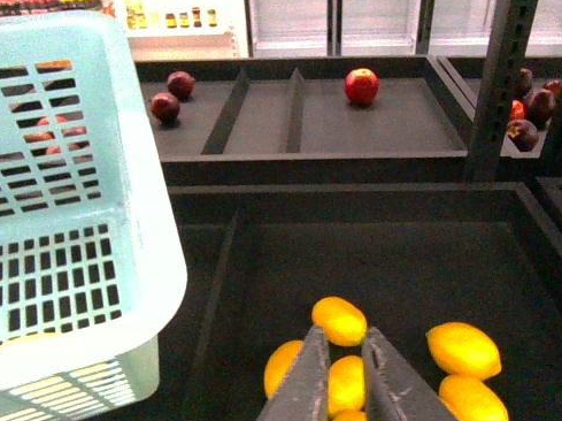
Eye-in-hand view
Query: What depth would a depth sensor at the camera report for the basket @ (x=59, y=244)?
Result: Close to 44 cm.
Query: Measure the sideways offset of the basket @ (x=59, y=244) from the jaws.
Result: Looks like 25 cm left.
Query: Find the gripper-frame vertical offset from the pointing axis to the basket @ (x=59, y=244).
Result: The gripper should go 15 cm down.
